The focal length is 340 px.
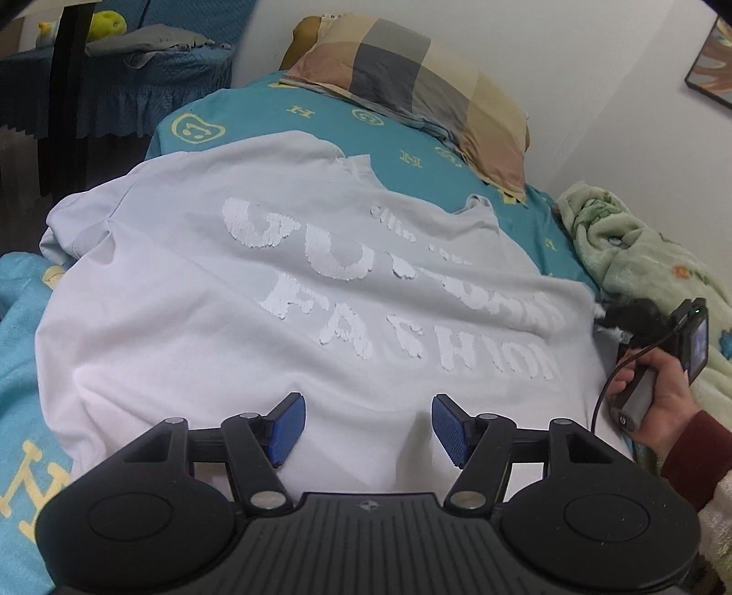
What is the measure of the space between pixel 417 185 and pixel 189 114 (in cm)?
34.5

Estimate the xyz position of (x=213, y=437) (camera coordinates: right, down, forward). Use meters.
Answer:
(-0.046, 0.035, 0.088)

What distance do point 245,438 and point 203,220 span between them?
0.165 meters

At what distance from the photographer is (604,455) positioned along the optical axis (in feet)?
0.225

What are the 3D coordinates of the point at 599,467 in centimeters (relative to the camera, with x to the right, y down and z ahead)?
(5.5, 3.5, 6.2)

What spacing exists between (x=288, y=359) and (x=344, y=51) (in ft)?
2.726

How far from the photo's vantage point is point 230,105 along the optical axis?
419mm

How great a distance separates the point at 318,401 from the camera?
172 millimetres

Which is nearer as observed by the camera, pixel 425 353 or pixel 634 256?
pixel 425 353

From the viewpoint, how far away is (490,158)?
807 millimetres

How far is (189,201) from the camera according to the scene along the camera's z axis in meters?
0.205

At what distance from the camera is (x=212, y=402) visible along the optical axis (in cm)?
14.4

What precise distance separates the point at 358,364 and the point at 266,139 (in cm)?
24.0

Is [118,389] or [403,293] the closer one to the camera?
[118,389]

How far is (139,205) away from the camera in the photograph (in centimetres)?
18.4

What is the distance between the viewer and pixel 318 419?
0.167 m

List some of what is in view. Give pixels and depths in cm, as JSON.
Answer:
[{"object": "pale grey shirt", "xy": [284, 292], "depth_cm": 20.6}, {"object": "teal bedsheet", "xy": [292, 115], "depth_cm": 46.9}, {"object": "checked pillow", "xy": [411, 78], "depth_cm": 71.2}]

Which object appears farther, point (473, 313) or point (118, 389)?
point (473, 313)
